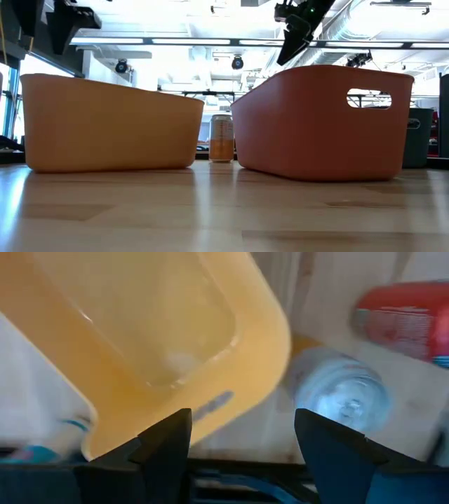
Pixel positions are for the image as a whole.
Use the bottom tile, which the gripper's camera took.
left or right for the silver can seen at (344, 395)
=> right
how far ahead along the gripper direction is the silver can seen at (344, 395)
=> about 4.8 centimetres
